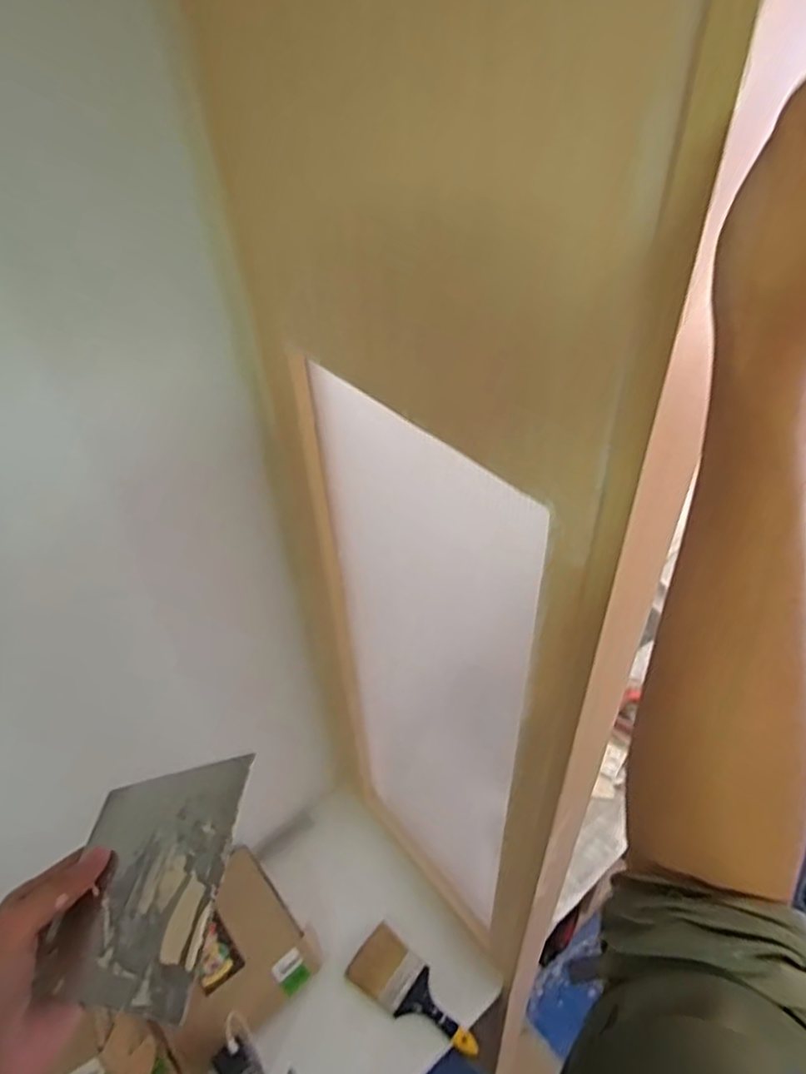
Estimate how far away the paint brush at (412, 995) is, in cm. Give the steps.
Edge pixels: (363, 943), (477, 1057)
True span parallel to the image plane ≈ 29.3 cm
Span in pixels = √((477 - 363)² + (1057 - 943)²) = 161 px
Focal length ≈ 660 px
Distance = focal length · true span / span in pixels = 660 · 29.3 / 161 = 120.1 cm
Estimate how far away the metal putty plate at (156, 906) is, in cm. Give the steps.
Edge pixels: (242, 755), (169, 1026)
True span parallel to the image plane ≈ 16.2 cm
Span in pixels = √((242 - 169)² + (1026 - 755)²) = 281 px
Distance = focal length · true span / span in pixels = 660 · 16.2 / 281 = 38.0 cm
